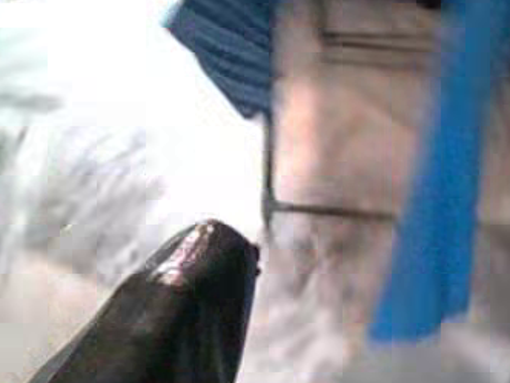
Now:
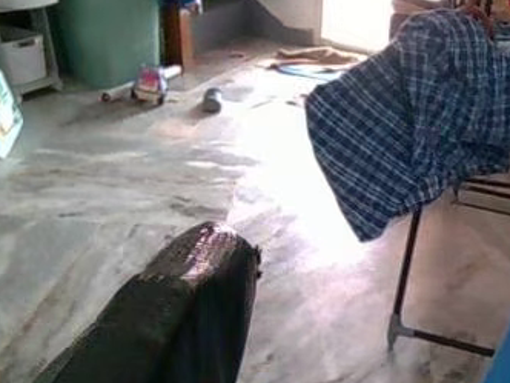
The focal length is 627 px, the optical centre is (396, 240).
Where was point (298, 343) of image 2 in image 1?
hidden
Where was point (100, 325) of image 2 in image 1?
on the gripper
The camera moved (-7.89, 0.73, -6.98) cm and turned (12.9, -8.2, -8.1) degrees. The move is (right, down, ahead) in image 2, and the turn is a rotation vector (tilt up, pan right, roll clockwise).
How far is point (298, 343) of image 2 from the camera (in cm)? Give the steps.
Same point in image 1: hidden, so can't triangulate
Depth ≈ 129.0 cm
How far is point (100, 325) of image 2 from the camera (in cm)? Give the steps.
Same point in image 1: it moves with the camera, so can't triangulate
Depth ≈ 7.0 cm
